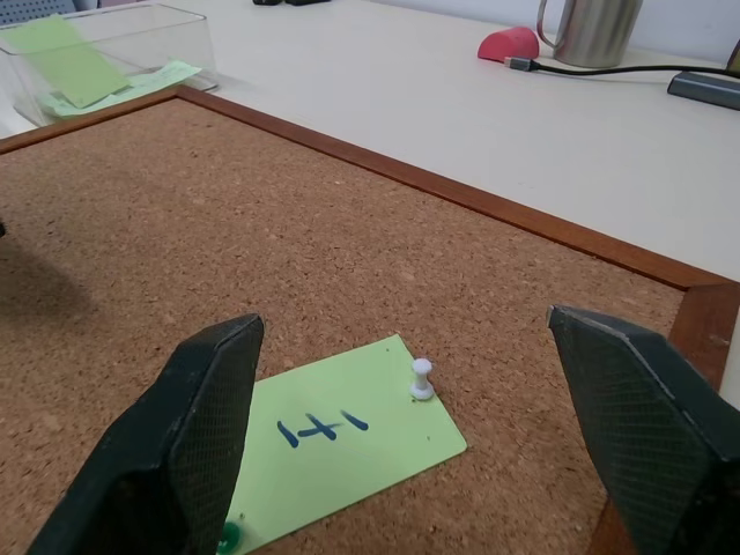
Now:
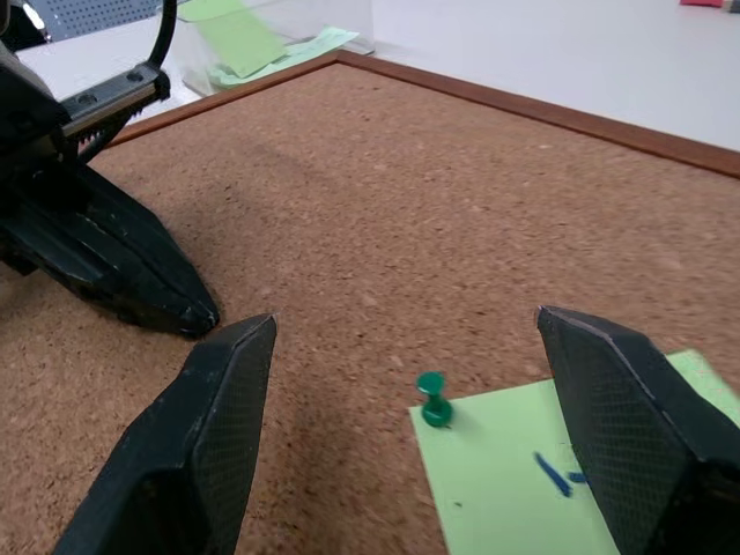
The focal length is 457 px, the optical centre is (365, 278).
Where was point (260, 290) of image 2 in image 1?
[72, 316]
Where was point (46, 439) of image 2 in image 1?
out of view
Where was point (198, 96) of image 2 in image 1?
[30, 125]
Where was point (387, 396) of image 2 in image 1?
hidden
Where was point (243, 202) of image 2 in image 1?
[65, 236]
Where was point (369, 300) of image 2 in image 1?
[169, 318]
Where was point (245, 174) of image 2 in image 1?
[71, 208]
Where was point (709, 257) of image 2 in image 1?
[434, 269]
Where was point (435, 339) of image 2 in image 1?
hidden
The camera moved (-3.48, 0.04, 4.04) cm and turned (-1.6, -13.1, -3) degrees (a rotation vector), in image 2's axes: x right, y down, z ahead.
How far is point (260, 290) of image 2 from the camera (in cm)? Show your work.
In image 1: (72, 316)
Lens distortion: small
With the camera's turn undone = (72, 316) rotated by (1.6, 13.1, 3) degrees = (202, 289)
Parallax in x = 202 - 260 = -58 px
Pixels from centre = 202 - 365 = -163 px
Depth = (focal length * move right - pixels from centre * move ahead) / parallax = (457 * (-3.48) - (-163) * 4.04) / (-58) = (-1590.36 - (-658.52)) / (-58) = -931.84 / (-58) = 16.1 cm
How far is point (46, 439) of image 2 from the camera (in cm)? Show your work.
In image 1: out of view, so can't triangulate
Depth by eye ≈ 11.7 cm
